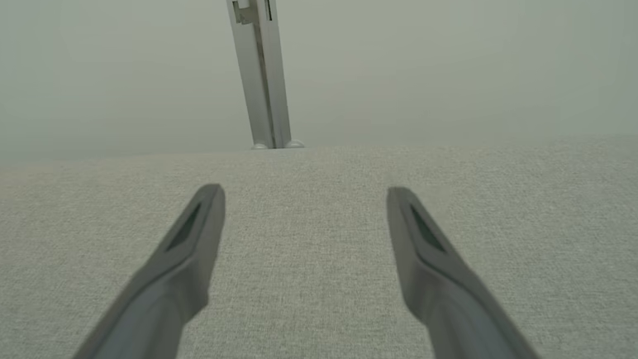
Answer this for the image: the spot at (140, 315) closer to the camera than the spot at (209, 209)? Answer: yes
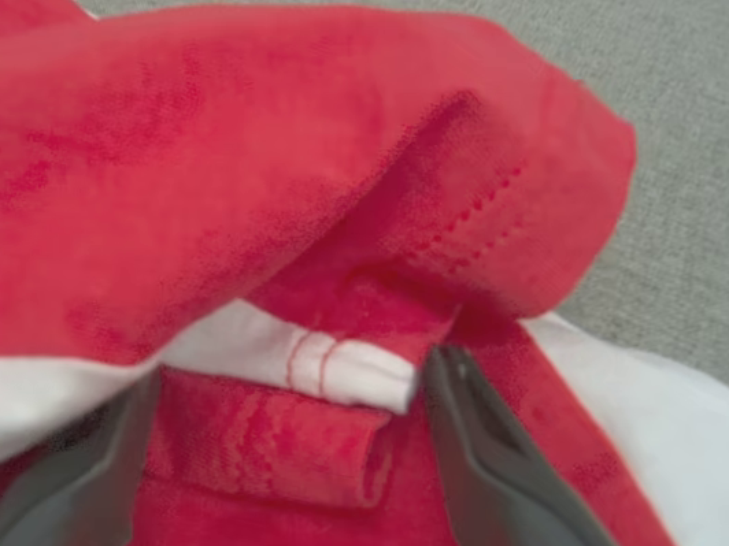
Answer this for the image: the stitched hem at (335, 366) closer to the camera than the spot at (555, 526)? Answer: no
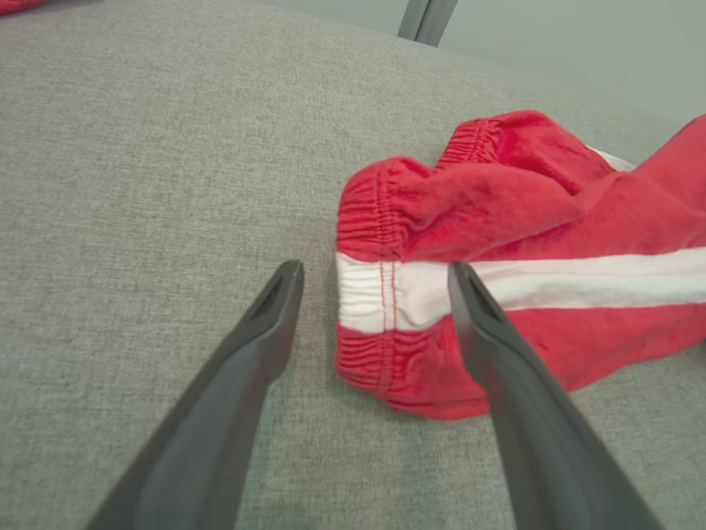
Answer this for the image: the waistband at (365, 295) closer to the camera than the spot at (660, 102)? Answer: yes
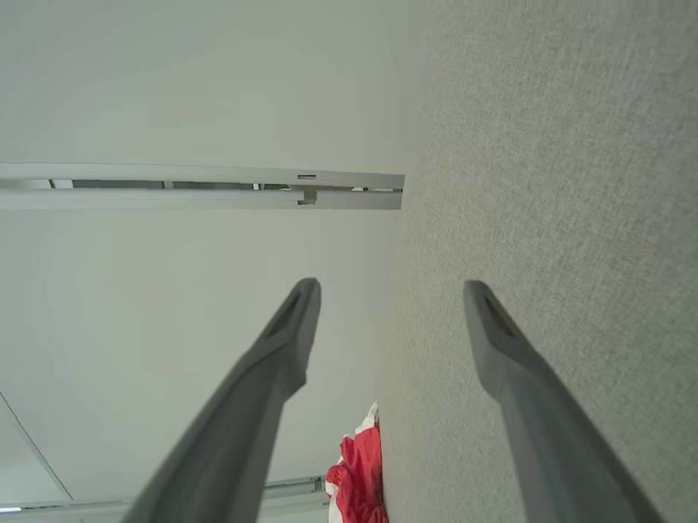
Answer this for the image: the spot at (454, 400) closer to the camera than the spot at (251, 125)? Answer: yes
